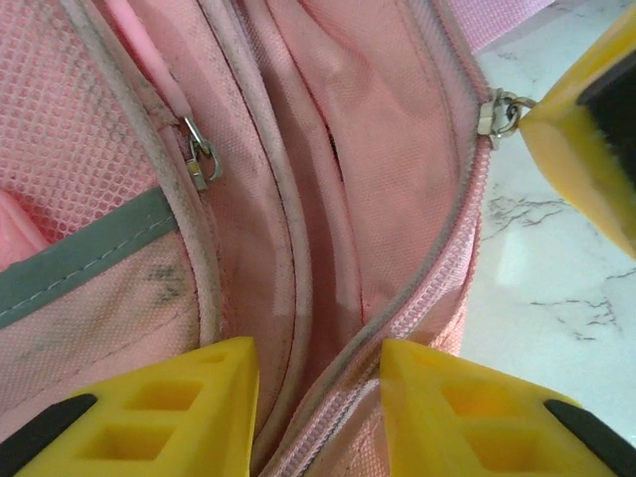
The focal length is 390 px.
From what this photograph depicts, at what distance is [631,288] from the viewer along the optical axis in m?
0.135

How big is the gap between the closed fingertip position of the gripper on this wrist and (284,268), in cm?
2.4

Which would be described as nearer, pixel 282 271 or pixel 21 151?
pixel 21 151

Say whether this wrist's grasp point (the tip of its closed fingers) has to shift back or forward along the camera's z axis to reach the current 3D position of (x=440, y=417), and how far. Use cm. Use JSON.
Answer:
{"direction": "back", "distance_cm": 3.6}

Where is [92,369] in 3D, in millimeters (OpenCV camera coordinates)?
(-47, 28, 80)

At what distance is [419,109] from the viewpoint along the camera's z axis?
9.1 cm

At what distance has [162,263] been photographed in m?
0.079

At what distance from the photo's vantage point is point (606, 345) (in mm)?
133

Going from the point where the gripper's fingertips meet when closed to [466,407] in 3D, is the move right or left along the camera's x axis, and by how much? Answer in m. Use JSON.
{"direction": "right", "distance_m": 0.027}

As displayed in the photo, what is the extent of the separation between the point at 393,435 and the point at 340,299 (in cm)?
3.7

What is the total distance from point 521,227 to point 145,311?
0.417ft

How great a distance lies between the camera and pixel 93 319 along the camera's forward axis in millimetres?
77

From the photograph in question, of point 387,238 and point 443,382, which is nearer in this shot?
point 443,382

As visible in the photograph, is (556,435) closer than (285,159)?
Yes

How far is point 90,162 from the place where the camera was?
0.246 ft

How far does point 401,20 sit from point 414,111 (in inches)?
0.83

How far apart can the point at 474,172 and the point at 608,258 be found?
9.1cm

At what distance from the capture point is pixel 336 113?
106 mm

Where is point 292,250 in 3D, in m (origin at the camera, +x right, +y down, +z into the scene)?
(-0.006, 0.004, 0.100)

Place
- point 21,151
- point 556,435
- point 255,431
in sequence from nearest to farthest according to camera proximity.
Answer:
point 556,435 < point 21,151 < point 255,431

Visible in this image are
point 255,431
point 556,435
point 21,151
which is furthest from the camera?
point 255,431

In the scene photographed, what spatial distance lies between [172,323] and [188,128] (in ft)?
0.144

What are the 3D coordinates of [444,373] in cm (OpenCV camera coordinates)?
(2.4, 2.6, 7.3)

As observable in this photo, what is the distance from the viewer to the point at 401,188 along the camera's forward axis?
0.096 metres

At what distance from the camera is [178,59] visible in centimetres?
9.0

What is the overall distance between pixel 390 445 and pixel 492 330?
0.070 m

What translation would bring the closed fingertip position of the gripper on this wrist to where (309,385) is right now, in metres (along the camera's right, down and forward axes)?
(-0.003, 0.009, 0.006)
